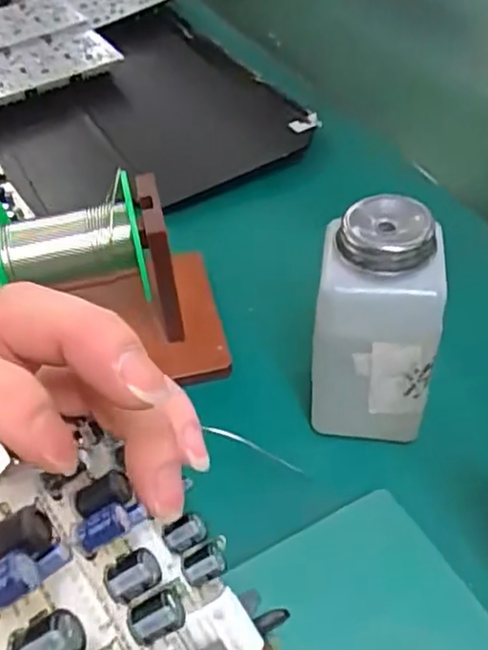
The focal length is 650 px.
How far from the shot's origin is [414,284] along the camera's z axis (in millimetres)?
262

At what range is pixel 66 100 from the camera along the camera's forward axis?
598 millimetres

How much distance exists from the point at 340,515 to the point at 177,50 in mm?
493

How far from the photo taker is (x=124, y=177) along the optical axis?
0.335 meters

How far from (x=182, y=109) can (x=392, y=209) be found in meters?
0.382

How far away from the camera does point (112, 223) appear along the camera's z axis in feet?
1.104

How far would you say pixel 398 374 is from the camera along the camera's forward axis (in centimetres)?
29.2

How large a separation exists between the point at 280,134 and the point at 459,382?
24.3cm

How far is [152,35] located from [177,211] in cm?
27.5

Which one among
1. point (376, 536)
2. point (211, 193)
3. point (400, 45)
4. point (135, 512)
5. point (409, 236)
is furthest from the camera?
point (400, 45)

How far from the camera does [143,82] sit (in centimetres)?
60.9

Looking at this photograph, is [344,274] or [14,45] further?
[14,45]

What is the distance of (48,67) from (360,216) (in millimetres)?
432

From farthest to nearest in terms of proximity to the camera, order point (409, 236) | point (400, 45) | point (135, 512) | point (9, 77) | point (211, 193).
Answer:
point (400, 45) → point (9, 77) → point (211, 193) → point (409, 236) → point (135, 512)

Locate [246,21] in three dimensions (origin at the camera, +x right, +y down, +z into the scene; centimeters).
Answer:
(0.2, -35.1, 78.0)

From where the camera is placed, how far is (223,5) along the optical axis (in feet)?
2.609

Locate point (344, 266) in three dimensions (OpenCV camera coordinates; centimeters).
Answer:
(4.1, -2.3, 27.0)

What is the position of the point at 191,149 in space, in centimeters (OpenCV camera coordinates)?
(-4.9, -16.0, 60.8)

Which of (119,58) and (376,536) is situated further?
(119,58)

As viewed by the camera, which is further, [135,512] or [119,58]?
[119,58]

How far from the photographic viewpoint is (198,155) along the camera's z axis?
603 millimetres

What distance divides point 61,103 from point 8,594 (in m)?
0.557

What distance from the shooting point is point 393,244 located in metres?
0.258
